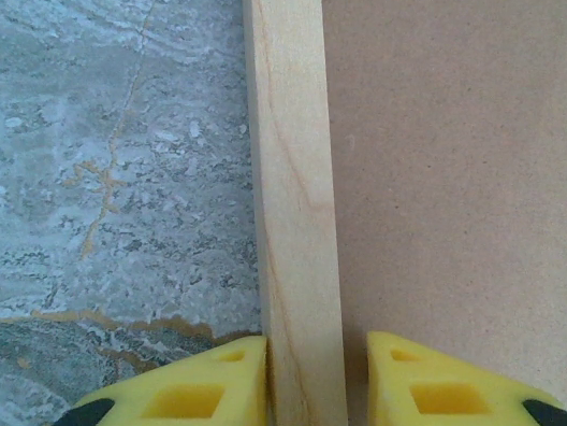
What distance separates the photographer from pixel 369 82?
10.2 cm

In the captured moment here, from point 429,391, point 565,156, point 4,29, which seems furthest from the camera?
point 565,156

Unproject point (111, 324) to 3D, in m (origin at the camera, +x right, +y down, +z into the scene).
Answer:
(-0.037, 0.024, 0.094)

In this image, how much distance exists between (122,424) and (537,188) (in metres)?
0.109

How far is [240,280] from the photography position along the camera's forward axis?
99 millimetres

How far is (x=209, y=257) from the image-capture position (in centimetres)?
9.8

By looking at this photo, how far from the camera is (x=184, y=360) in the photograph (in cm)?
7.9

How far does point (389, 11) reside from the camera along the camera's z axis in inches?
4.02

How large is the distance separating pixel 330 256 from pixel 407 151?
36 mm

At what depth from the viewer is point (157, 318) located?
9.6 cm

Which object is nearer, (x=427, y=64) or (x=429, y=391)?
(x=429, y=391)

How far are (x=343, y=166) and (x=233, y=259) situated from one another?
0.034 m

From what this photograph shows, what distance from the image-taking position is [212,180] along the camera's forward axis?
0.098 metres

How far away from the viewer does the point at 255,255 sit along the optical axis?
0.100 metres

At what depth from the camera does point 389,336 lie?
0.284ft

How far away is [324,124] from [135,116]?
1.65 inches

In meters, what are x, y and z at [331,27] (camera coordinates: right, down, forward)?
(0.012, -0.045, 0.100)

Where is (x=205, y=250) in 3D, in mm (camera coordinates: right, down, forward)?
(-18, 8, 98)

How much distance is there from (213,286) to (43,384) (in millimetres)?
39

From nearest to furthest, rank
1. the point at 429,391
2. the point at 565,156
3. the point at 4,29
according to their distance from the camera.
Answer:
1. the point at 429,391
2. the point at 4,29
3. the point at 565,156

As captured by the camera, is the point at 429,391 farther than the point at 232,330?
No
